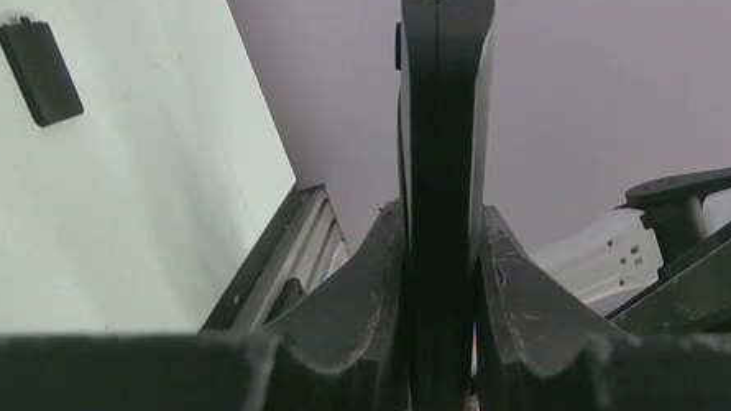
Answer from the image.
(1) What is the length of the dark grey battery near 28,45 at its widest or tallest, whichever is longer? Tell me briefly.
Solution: A ruler laid along the dark grey battery near 28,45 would read about 5.8 centimeters.
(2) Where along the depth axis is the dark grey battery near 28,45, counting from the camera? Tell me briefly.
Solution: Measured from the camera, the dark grey battery near 28,45 is 34.8 centimeters away.
